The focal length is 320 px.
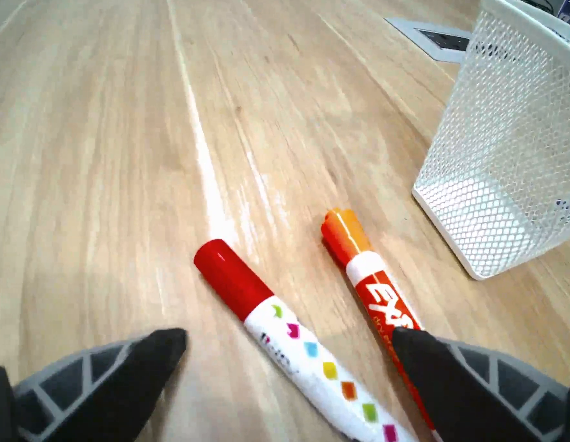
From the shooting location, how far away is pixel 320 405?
0.331 ft

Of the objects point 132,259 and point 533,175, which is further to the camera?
point 132,259

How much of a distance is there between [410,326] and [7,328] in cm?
16.7

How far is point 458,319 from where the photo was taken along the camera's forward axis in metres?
0.140

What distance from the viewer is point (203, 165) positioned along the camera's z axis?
0.594ft

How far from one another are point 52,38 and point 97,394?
0.349 meters

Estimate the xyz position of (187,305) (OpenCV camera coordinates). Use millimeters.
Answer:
(-41, 35, 128)

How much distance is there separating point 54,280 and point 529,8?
0.815 feet

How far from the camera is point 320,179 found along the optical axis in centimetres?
18.6

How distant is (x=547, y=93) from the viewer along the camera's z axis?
0.309 ft

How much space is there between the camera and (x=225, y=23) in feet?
1.024

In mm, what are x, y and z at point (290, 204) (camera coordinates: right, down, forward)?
(3, -9, 171)

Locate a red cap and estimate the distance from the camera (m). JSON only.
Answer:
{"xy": [233, 278], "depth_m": 0.122}

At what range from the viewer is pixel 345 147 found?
0.685 feet

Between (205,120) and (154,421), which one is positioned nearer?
(154,421)

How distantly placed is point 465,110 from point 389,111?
0.379 ft

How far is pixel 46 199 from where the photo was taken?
0.152 m

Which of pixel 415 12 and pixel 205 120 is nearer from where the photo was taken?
pixel 205 120
